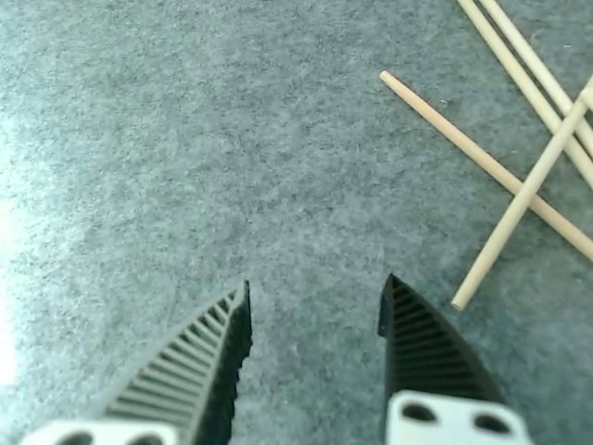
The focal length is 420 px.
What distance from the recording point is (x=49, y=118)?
21.0 cm

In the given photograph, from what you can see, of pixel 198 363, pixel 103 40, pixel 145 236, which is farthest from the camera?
pixel 103 40

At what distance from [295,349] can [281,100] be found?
0.111 m

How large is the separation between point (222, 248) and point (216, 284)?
1.4 centimetres

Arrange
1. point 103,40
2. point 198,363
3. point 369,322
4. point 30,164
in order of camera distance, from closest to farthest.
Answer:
point 198,363 → point 369,322 → point 30,164 → point 103,40

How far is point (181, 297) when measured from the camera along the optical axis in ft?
0.531

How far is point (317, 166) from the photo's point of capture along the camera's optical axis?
0.579ft

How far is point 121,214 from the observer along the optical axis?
18.1 cm

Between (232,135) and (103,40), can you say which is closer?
(232,135)

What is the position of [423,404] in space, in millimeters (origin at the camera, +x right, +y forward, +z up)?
(23, 74, -32)

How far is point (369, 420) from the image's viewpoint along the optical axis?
0.136 metres

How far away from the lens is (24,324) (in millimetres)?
166

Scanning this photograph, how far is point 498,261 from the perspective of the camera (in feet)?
0.491

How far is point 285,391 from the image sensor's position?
143 mm

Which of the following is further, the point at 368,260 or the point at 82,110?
the point at 82,110

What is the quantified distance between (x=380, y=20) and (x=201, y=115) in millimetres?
98

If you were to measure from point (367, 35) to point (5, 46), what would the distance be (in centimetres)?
20.4

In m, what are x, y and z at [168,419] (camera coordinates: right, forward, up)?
(-0.023, 0.077, -0.036)

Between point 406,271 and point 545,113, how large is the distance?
0.279ft

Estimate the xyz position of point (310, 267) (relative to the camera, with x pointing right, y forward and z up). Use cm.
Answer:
(0.6, 15.9, -1.7)

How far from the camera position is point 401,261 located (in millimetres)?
155

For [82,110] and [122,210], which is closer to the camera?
[122,210]
